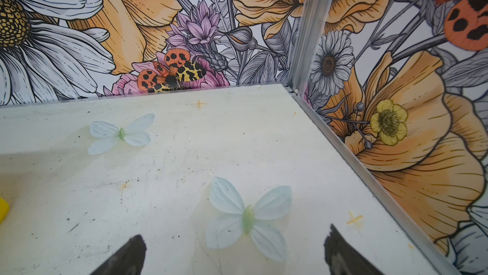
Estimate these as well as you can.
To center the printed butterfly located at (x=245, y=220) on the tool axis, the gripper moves 0.012 metres right and 0.082 metres down.
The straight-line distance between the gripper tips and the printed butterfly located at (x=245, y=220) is 0.118 metres.
